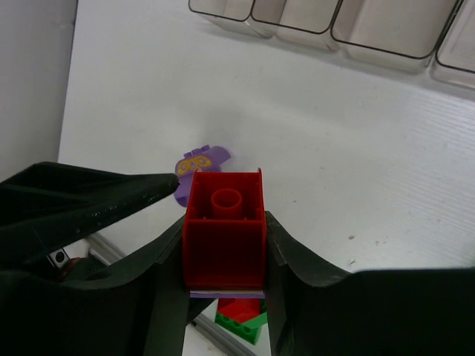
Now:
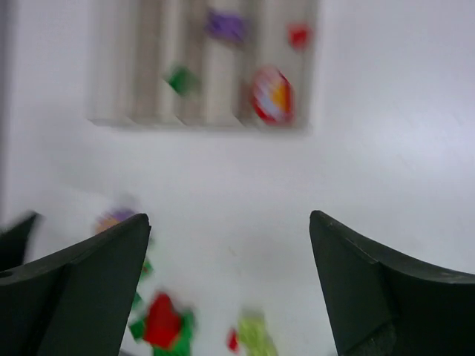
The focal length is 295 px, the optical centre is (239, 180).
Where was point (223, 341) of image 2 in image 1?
hidden
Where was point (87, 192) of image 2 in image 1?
[168, 112]
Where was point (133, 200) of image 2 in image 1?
[227, 137]
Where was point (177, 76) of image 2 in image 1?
out of view
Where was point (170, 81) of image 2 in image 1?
out of view
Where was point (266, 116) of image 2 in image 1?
out of view
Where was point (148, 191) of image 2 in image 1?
[251, 131]
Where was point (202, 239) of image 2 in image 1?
[313, 212]
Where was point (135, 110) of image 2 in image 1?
[258, 14]
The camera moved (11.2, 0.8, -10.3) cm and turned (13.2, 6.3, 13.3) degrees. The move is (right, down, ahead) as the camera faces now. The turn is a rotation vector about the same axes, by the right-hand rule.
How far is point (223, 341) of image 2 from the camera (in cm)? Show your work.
Match in image 1: hidden, so can't triangulate
Depth ≈ 40.9 cm
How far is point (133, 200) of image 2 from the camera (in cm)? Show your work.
Match in image 1: (227, 137)
Lens distortion: small
Without the rotation = (227, 137) rotated by (-13.2, -6.3, -13.3) degrees = (193, 212)
Shift in x = 193 − 133 = 60 px
Pixels from centre = 193 − 239 = -46 px
Depth = (focal length × move right − pixels from centre × move ahead) / shift = (295 × 11.2 − (-46) × (-10.3)) / 60 = (3304 − 473.8) / 60 = 2830.2 / 60 = 47.2 cm
